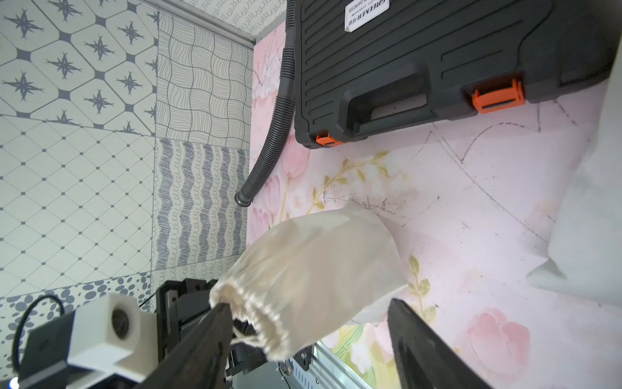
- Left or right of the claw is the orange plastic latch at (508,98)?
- Looks like right.
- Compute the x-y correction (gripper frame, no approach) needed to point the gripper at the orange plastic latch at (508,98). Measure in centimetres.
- Go 18.5 cm right and 6.9 cm up.
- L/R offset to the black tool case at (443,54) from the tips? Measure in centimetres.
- Probably 13.6 cm right.
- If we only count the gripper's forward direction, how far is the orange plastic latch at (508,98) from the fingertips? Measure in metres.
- 0.156 m ahead.
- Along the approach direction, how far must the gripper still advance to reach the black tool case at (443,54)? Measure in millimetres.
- Estimated 194 mm.
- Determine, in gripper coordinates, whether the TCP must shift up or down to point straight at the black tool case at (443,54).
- You'd move up.
